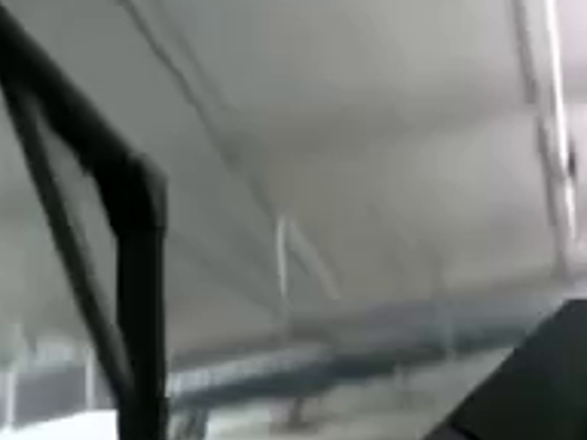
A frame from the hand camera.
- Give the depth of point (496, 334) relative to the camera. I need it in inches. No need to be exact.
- 152 inches
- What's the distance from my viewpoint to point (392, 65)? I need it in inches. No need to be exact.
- 109 inches
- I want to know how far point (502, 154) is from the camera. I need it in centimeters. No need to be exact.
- 323 centimeters
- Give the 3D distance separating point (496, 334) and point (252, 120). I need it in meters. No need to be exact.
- 1.44 meters
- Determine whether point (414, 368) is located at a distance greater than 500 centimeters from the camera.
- No
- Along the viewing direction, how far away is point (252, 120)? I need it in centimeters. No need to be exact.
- 300 centimeters
